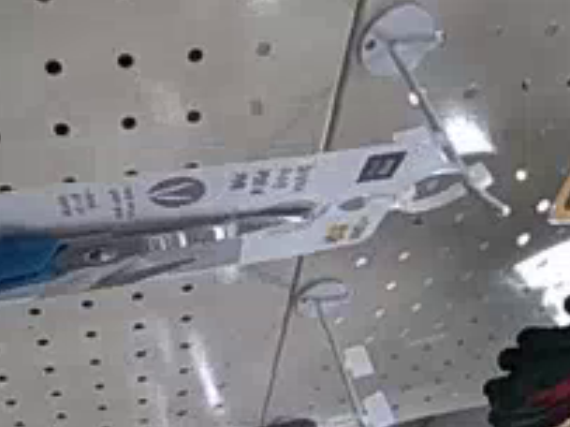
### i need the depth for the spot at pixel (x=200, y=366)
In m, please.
0.41 metres

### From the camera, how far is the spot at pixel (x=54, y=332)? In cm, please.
33 centimetres

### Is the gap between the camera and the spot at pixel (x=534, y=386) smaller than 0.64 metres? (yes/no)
yes

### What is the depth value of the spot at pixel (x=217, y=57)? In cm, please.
26 centimetres

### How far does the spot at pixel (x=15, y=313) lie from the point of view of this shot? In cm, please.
31 centimetres

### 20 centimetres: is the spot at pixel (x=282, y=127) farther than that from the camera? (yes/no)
yes

